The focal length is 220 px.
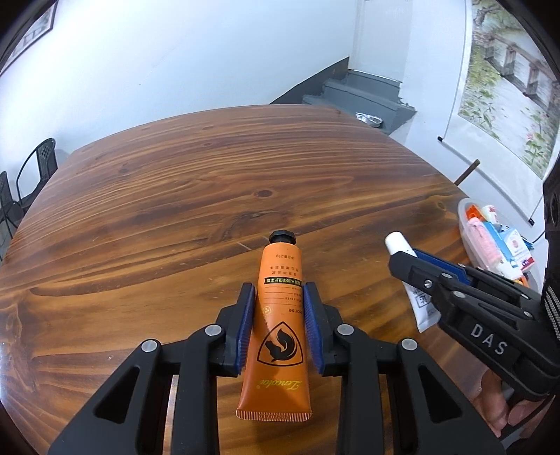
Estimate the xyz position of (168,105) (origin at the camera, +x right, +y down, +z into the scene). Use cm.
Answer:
(-85.6, -102.7, 133.1)

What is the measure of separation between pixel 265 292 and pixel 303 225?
0.128 metres

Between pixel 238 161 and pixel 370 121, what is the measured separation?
48.63 inches

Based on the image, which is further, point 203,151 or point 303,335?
point 203,151

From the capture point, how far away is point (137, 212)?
232mm

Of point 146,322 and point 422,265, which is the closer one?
point 422,265

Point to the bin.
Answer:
(463, 210)

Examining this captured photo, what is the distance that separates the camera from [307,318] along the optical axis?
0.324 feet

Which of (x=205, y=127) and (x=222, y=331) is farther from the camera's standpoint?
(x=205, y=127)

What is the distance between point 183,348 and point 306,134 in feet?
1.491

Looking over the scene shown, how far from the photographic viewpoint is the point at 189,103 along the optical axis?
1396 millimetres

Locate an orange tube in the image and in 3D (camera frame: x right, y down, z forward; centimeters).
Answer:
(278, 336), at (0.1, 5.0, 9.6)

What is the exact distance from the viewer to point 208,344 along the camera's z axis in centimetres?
7.0

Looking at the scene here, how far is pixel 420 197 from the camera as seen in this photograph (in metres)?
0.295

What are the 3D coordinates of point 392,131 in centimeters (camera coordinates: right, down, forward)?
(77.8, -68.9, 117.3)

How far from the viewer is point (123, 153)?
368 mm

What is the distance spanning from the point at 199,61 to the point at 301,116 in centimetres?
133.5

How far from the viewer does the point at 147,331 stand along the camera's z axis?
13.7 centimetres

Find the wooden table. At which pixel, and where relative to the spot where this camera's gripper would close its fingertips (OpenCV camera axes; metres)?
[175, 195], offset (-0.132, -0.085, 0.127)

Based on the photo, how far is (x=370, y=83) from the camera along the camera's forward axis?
1.387 m
